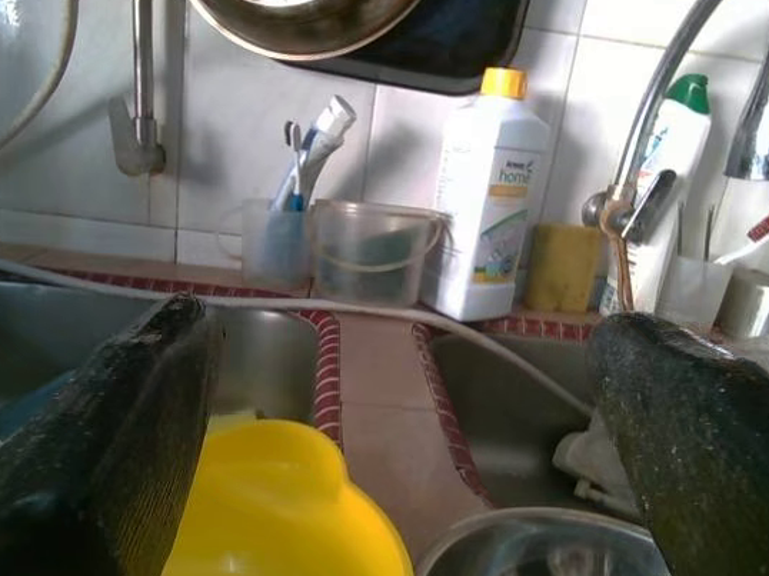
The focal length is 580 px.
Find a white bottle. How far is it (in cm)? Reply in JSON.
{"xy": [493, 147], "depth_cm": 48.4}
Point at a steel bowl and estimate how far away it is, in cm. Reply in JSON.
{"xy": [516, 573], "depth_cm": 21.4}
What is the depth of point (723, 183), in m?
0.596
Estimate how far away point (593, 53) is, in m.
0.562
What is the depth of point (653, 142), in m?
0.547
